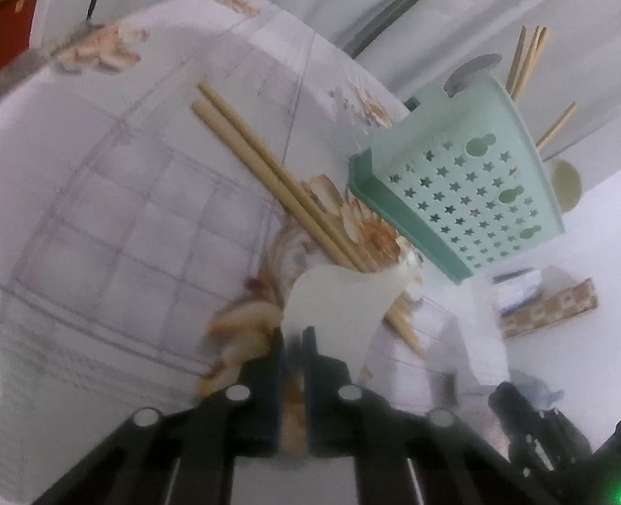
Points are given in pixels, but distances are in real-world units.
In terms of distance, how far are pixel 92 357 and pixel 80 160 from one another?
8.4 cm

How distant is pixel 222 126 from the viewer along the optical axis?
0.534ft

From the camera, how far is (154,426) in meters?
0.060

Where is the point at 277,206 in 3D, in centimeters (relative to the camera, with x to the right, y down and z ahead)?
(-1.9, -2.6, 16.6)

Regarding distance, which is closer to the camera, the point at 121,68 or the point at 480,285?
the point at 121,68

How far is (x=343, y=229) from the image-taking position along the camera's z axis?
198 millimetres

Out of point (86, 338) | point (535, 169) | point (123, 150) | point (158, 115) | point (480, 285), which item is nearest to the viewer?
point (86, 338)

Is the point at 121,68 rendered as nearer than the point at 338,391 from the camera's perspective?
No

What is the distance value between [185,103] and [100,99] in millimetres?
54

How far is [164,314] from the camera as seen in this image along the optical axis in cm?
10.0

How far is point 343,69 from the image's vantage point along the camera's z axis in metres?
0.395

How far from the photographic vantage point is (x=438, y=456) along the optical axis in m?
0.056

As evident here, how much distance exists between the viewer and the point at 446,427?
0.064 metres

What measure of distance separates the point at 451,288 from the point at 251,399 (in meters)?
0.271

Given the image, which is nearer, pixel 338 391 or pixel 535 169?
pixel 338 391

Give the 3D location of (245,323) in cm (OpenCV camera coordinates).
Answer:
(-2.8, 3.0, 12.2)

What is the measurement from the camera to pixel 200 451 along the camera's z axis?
2.14 inches

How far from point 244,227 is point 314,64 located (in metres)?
0.296

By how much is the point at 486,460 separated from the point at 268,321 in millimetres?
105

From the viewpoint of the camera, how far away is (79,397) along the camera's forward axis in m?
0.065

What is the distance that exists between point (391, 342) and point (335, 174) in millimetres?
131

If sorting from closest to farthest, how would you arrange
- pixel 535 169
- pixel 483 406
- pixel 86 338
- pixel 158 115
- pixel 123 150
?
pixel 86 338
pixel 123 150
pixel 158 115
pixel 535 169
pixel 483 406

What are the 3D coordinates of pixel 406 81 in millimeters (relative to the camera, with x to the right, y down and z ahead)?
(361, -632, 919)
